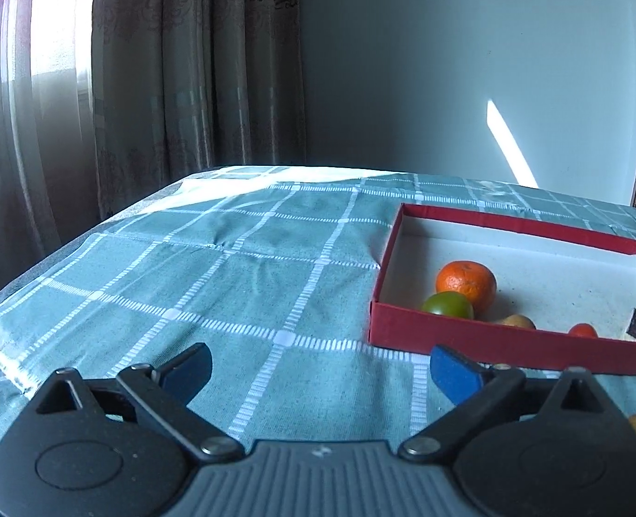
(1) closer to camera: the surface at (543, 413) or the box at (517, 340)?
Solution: surface at (543, 413)
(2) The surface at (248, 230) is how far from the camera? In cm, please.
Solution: 38.0
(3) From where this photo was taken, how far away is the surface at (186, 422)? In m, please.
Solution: 0.068
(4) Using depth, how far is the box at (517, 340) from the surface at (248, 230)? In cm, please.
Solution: 29.3
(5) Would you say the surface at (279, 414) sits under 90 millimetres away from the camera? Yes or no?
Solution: No
